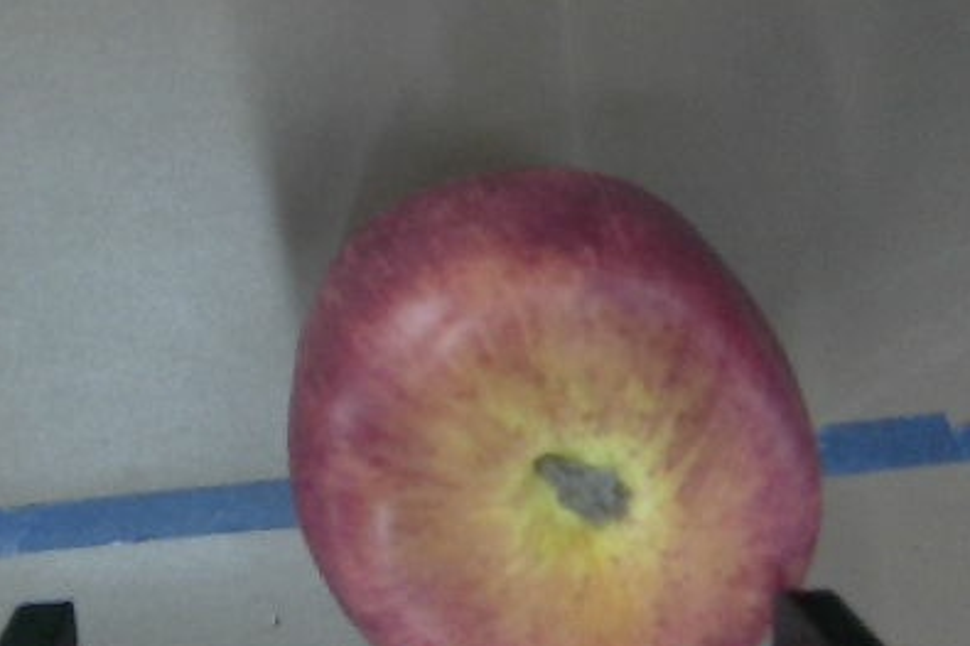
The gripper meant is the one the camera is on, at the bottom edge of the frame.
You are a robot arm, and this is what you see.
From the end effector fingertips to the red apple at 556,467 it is 0.036 m.
